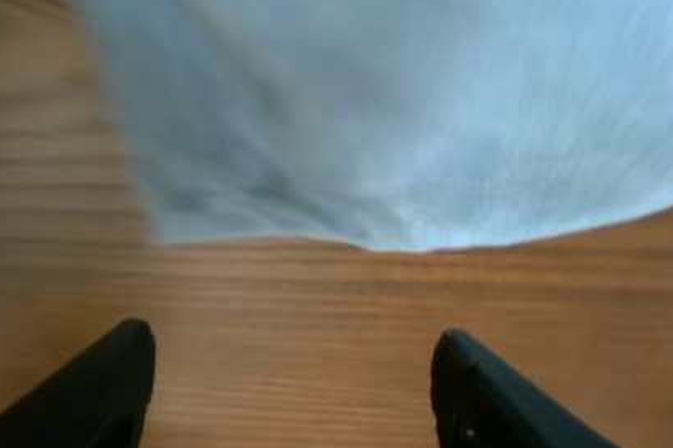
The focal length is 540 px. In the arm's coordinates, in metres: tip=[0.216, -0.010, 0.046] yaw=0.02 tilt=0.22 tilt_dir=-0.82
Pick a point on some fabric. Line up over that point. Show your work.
Fabric: at (444, 53)
Where the gripper would land: (262, 160)
Error right in the image ≈ 0.046 m
Error up in the image ≈ 0.028 m
Image right, in the arm's axes = (cos(yaw), sin(yaw)) = (cos(0.02), sin(0.02)) = (1.000, 0.020)
Image up, in the arm's axes = (-sin(yaw), cos(yaw)) = (-0.020, 1.000)
Move = error right × image right + error up × image up = 0.046 × (1.000, 0.020) + 0.028 × (-0.020, 1.000) = (0.045, 0.029) m
Target = tip + move = (0.216, -0.010) + (0.045, 0.029) = (0.261, 0.019) m
Distance to move = √(0.045² + 0.029²) = 0.054 m
Lined up to begin with (within 0.02 m)? 0.054 ≥ 0.02, so no
